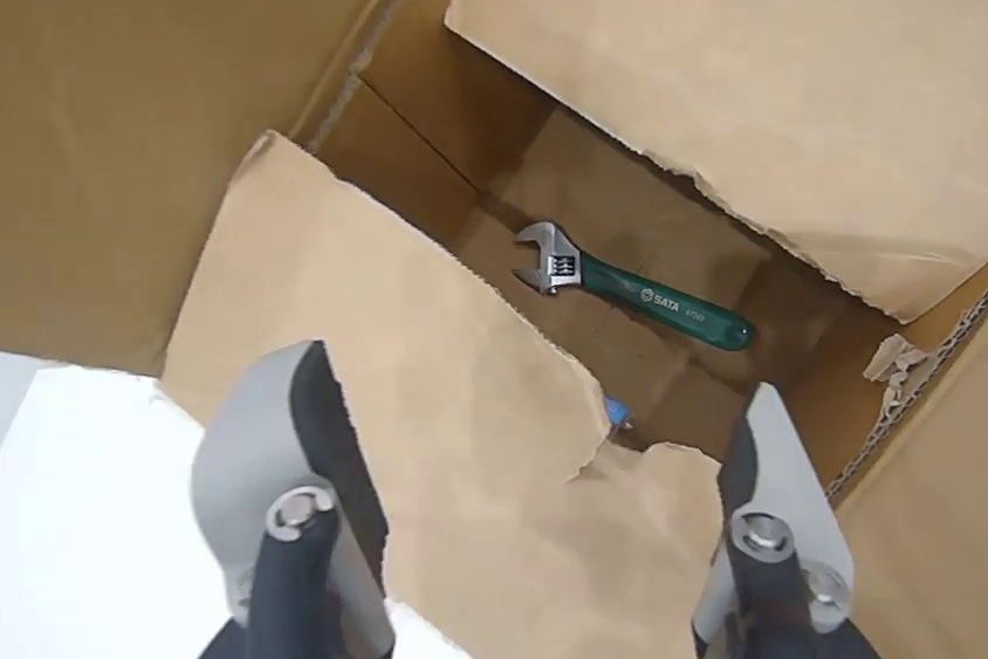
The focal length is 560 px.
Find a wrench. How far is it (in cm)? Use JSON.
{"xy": [564, 263], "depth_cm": 35.2}
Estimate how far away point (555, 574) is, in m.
0.195
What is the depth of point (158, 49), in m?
0.163
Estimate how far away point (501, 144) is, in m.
0.331
